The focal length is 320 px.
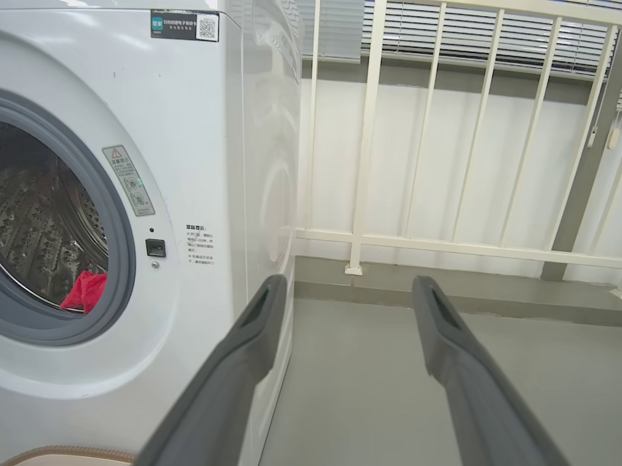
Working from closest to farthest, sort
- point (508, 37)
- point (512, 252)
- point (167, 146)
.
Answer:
point (167, 146) < point (508, 37) < point (512, 252)

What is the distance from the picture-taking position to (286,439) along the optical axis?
0.656 m

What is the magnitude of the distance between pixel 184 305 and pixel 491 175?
1180 millimetres

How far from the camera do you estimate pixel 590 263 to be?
1.153 m

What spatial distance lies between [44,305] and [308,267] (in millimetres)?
866

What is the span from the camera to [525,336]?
983 millimetres

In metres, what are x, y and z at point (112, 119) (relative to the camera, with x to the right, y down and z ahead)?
(-0.214, -0.123, 0.356)

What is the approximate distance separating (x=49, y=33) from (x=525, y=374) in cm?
114.8

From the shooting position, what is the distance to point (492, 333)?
3.292 ft

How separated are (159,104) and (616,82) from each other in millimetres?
1406

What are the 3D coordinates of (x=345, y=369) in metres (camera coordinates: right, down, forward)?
(0.091, 0.367, 0.852)

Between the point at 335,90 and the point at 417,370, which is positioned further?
the point at 335,90

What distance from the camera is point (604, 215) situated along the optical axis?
108.2 centimetres

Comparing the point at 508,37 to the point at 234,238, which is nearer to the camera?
the point at 234,238

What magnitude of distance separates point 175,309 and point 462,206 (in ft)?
3.535

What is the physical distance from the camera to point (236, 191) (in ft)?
1.215

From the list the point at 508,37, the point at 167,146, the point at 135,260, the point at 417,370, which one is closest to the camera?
the point at 167,146

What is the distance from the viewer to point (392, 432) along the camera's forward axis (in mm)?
668

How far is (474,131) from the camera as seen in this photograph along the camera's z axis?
1081 mm

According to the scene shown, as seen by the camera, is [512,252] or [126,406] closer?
[126,406]

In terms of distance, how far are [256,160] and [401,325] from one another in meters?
0.831

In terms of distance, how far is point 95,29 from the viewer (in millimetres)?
317

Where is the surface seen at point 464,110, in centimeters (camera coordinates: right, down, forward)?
(55.6, -44.8, 110.8)
